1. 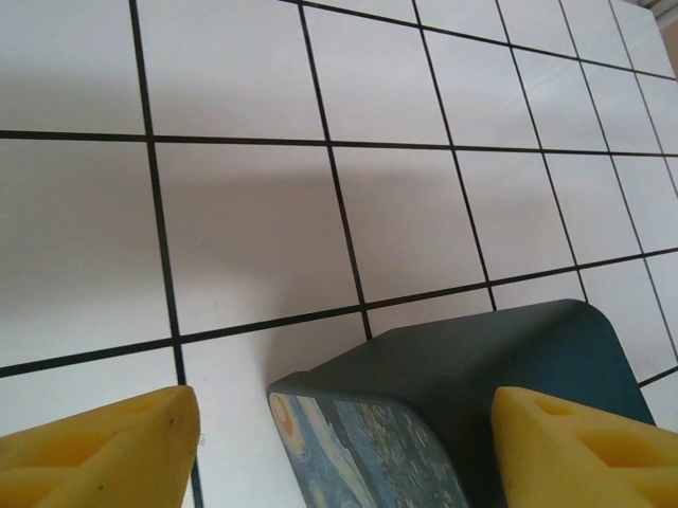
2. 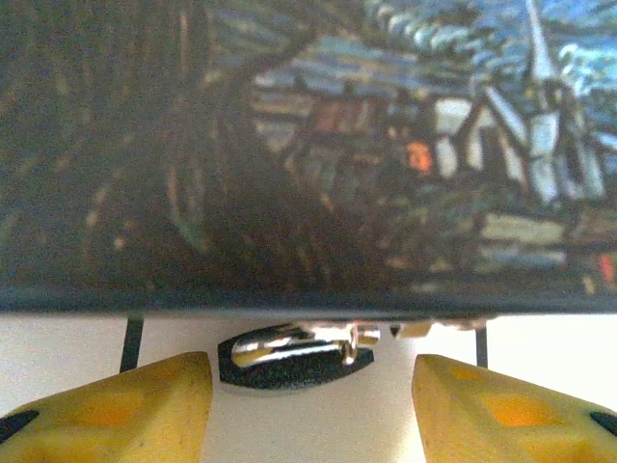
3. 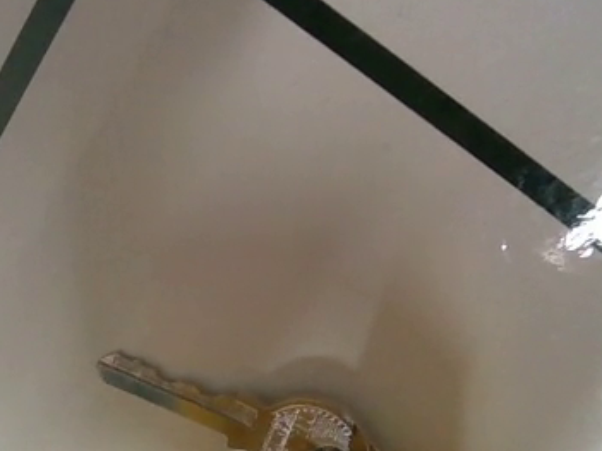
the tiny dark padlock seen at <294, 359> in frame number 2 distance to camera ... 94 millimetres.
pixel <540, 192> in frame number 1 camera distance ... 333 millimetres.
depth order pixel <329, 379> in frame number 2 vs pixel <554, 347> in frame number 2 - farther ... Pixel <554, 347> in frame number 2.
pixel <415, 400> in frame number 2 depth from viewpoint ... 93 millimetres.
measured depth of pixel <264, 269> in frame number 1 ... 216 millimetres.
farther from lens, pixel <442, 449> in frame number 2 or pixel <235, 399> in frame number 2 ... Pixel <235, 399> in frame number 2.
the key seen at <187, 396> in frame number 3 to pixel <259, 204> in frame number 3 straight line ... 30 millimetres.
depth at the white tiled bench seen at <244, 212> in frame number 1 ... 219 millimetres.
